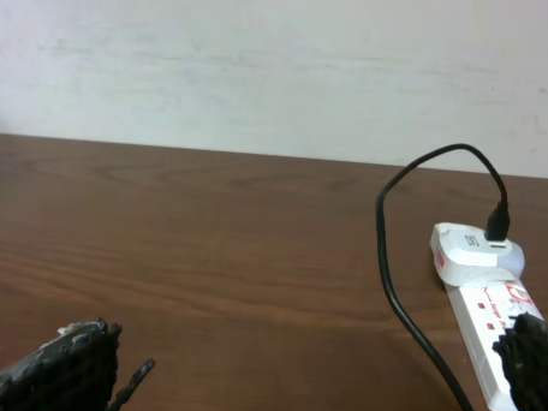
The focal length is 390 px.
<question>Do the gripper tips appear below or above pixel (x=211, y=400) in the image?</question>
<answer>above</answer>
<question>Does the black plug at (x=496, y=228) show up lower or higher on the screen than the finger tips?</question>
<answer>higher</answer>
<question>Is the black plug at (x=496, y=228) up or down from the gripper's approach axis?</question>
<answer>down</answer>
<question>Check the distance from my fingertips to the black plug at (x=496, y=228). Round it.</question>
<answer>approximately 12 in</answer>
